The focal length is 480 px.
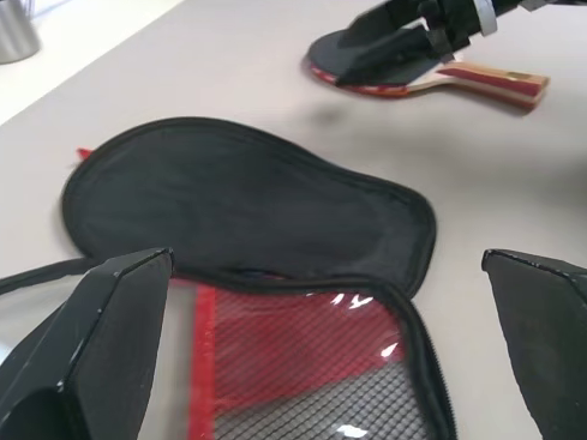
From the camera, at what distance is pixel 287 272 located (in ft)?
0.936

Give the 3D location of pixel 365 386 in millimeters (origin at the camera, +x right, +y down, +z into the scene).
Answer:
(35, 81, 228)

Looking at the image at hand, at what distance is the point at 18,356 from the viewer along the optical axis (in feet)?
0.204

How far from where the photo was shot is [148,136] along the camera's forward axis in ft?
1.324

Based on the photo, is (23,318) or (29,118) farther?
(29,118)

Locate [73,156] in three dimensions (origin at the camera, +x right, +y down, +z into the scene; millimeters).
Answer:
(-187, -54, 400)

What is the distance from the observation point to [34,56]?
24.26 inches

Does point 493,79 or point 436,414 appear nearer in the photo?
point 436,414

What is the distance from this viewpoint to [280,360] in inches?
9.33

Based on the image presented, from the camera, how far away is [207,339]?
9.60 inches

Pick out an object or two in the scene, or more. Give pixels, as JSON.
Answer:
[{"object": "paddle", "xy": [436, 70]}]

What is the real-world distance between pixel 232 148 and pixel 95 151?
0.370 ft

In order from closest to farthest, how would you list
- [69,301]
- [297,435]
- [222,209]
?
1. [69,301]
2. [297,435]
3. [222,209]

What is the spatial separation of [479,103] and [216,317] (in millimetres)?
319

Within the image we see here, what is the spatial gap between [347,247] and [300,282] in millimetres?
52

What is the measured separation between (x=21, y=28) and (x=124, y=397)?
680 millimetres

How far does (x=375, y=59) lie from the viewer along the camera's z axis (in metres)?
0.373

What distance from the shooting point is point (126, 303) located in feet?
0.250
